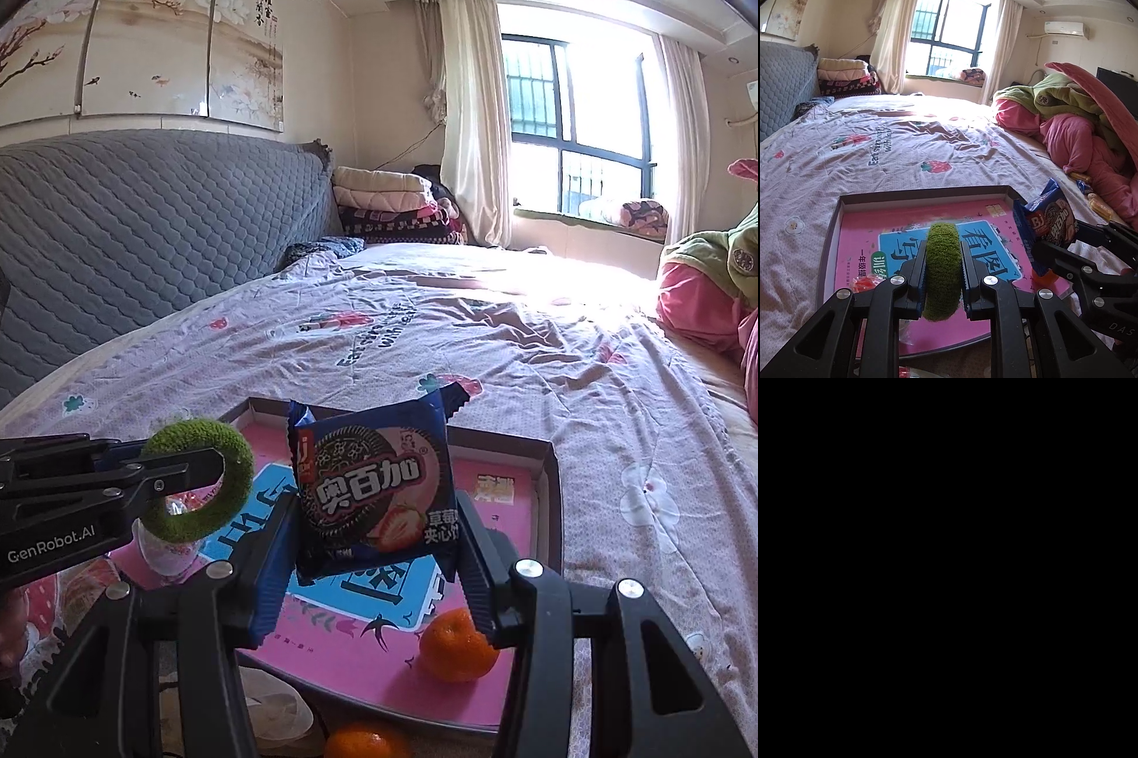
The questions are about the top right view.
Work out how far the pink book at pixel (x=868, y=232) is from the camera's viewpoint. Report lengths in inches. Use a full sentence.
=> The distance between the camera and the pink book at pixel (x=868, y=232) comes out to 9.0 inches.
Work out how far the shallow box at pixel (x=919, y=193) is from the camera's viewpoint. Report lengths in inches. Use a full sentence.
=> The distance between the camera and the shallow box at pixel (x=919, y=193) comes out to 11.3 inches.
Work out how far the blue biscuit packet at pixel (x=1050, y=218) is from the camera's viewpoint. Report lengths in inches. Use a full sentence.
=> The distance between the camera and the blue biscuit packet at pixel (x=1050, y=218) comes out to 4.9 inches.
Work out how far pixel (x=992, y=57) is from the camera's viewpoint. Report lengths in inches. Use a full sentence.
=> The distance between the camera and pixel (x=992, y=57) comes out to 93.7 inches.
